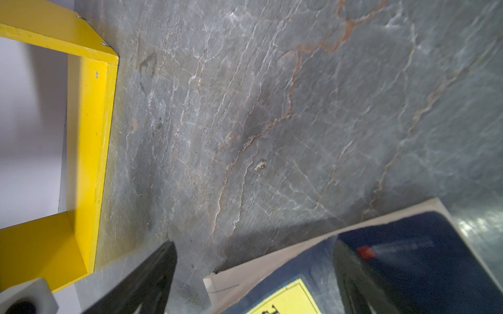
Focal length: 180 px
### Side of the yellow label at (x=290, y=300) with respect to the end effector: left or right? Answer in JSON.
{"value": "right"}

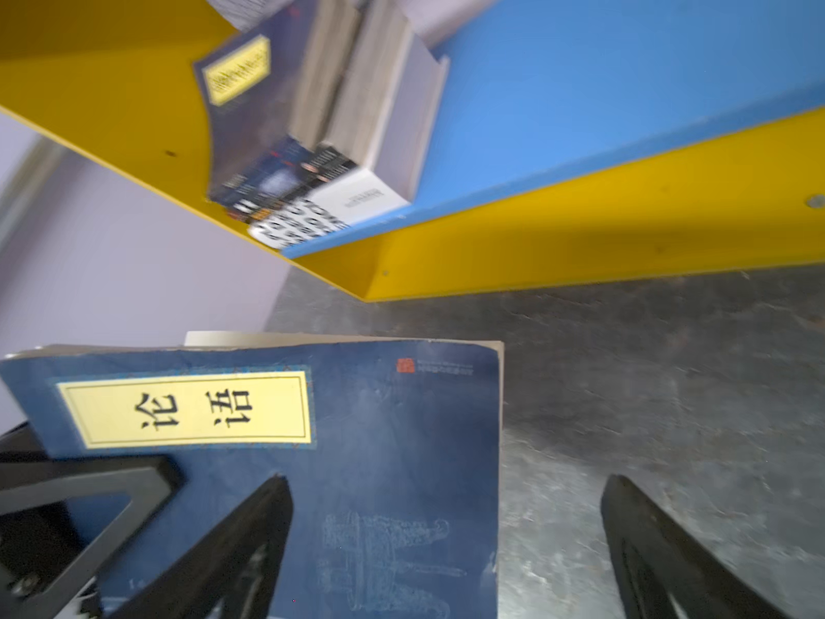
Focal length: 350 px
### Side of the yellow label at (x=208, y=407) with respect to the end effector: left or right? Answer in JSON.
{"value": "left"}

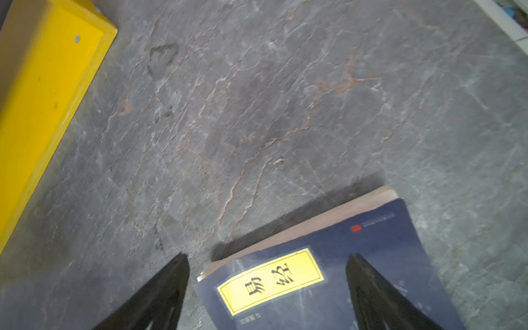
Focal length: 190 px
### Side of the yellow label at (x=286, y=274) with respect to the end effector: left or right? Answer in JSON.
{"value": "right"}

